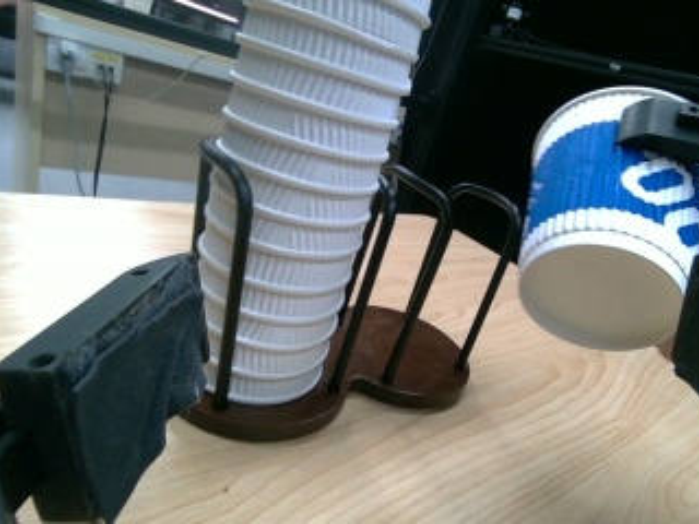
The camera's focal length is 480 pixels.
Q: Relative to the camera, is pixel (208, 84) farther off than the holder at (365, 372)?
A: Yes
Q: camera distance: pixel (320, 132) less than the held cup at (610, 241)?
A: No
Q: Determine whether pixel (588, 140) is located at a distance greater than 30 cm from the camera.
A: No
